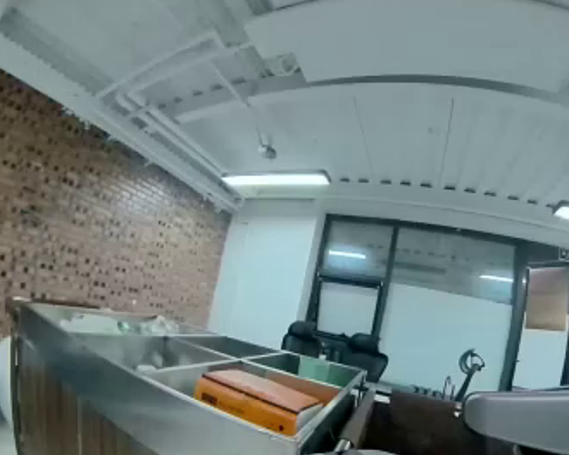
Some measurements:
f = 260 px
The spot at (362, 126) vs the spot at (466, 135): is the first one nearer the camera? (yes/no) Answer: No.
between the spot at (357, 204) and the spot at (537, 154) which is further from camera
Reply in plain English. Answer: The spot at (357, 204) is more distant.
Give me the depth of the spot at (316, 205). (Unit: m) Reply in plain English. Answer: I'd estimate 3.39m.
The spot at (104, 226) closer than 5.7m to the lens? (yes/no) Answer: Yes.
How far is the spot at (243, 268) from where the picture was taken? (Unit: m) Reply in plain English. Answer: It's roughly 3.48m from the lens.
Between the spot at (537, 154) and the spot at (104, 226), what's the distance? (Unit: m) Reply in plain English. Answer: They're about 3.87m apart.
